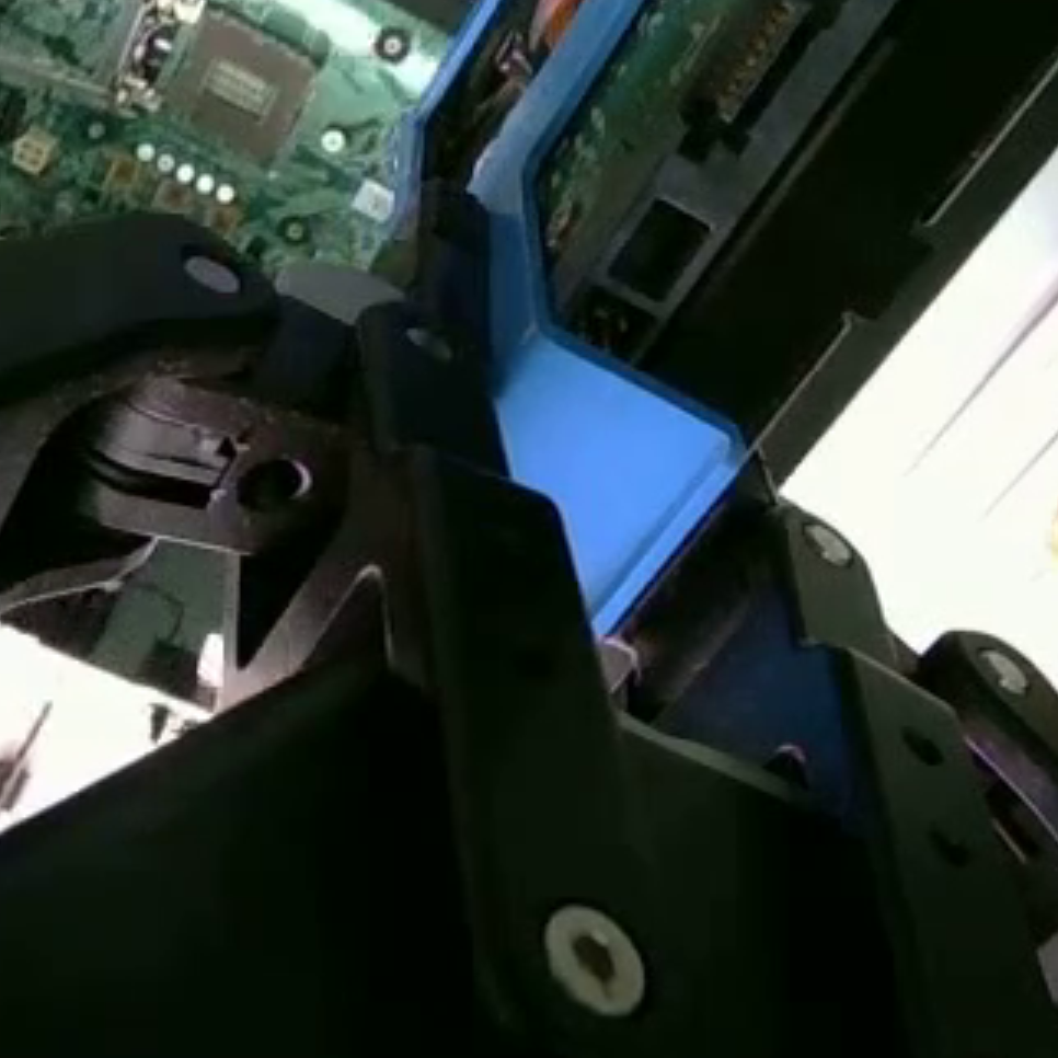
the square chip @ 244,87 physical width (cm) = 4.2
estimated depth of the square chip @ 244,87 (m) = 0.431
